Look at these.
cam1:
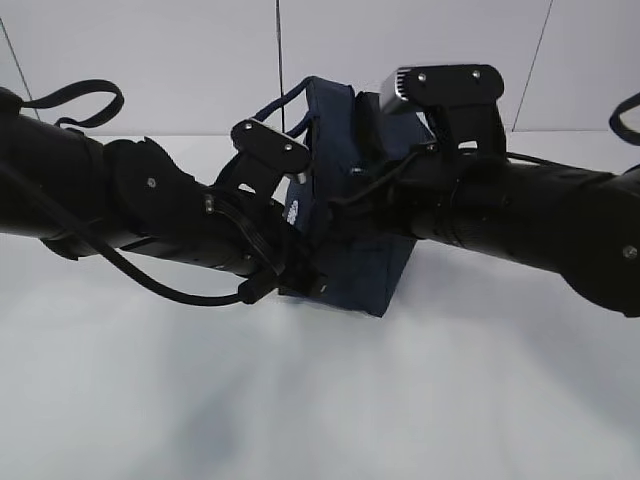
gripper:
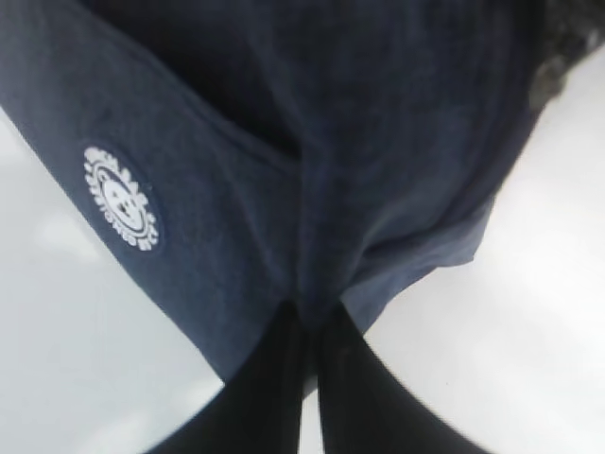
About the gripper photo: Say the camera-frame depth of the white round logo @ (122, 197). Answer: About 143 mm
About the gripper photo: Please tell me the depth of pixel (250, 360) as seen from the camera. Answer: About 88 mm
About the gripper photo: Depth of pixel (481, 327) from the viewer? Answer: About 201 mm
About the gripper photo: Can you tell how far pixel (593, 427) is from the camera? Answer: About 185 mm
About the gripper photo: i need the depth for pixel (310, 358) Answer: About 109 mm
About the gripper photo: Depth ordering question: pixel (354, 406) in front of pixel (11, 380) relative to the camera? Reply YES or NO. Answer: YES
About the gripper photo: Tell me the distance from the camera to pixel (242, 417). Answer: About 69 mm
